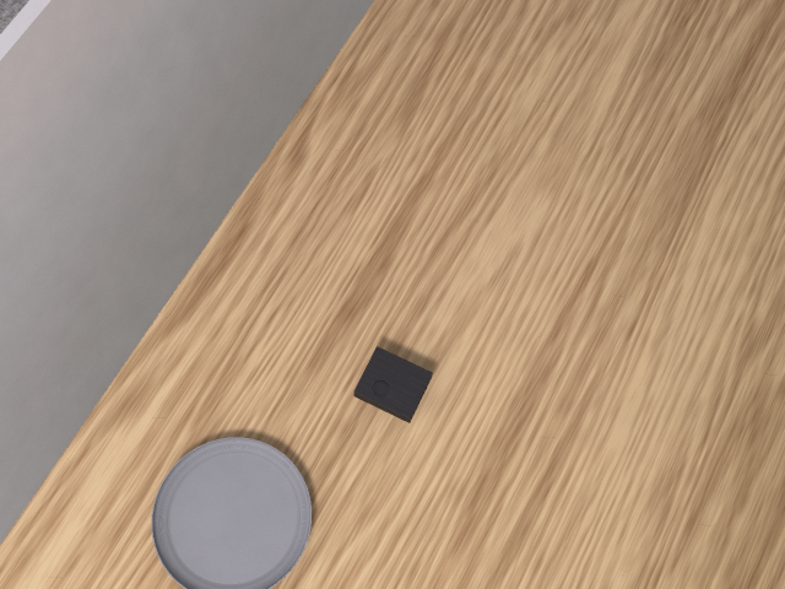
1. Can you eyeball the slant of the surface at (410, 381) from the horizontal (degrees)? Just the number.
0
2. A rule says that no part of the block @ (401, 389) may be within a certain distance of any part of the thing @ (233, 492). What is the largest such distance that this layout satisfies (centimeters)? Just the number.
11
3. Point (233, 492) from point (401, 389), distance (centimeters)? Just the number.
23
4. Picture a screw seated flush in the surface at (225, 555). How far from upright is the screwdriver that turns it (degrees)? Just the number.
0
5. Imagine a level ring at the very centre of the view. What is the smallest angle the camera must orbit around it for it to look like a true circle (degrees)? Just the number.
19
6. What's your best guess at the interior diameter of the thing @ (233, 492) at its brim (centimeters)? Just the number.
18
